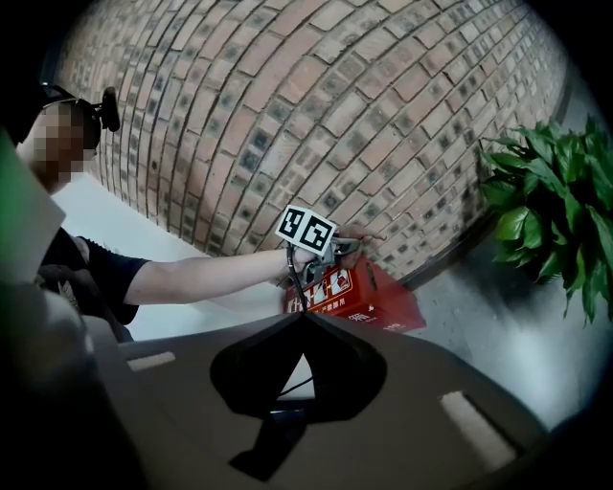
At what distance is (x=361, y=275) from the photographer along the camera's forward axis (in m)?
0.354

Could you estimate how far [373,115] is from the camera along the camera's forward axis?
0.830 ft

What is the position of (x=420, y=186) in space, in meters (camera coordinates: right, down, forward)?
(0.344, -0.167, 0.352)

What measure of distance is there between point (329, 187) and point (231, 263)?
30.4 centimetres

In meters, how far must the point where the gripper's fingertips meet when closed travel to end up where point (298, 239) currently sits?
0.144

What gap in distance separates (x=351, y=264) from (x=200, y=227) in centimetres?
51.8

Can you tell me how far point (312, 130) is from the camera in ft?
0.935

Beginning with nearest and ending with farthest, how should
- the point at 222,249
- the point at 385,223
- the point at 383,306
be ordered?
the point at 383,306 < the point at 385,223 < the point at 222,249

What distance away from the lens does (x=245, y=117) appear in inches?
10.24

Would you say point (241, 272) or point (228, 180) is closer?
point (241, 272)

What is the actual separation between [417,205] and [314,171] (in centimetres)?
34.5

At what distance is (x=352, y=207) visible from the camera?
0.409m

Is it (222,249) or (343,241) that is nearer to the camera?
(343,241)

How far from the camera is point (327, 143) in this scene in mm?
302

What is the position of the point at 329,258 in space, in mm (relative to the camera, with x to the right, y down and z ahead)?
(49, 34, 282)

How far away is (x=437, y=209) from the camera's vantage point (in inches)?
15.51

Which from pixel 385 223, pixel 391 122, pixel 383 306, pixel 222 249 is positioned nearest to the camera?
pixel 391 122

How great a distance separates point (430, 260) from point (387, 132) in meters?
0.600

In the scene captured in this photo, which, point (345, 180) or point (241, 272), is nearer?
point (241, 272)

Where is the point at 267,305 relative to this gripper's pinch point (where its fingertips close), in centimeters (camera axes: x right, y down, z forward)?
(-15.8, 22.9, 48.6)

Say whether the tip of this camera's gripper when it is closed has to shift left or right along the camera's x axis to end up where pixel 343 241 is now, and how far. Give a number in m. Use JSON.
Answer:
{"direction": "right", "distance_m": 0.089}

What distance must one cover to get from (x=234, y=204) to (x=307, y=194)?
0.223m

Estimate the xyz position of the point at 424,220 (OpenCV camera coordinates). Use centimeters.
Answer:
(42.4, -7.4, 42.6)

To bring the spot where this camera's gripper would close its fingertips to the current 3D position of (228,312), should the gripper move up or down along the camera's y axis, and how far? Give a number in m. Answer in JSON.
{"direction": "down", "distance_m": 0.247}

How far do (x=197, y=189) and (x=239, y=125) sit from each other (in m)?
0.228

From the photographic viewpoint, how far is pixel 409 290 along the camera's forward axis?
649 millimetres

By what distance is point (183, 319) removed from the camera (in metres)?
0.462
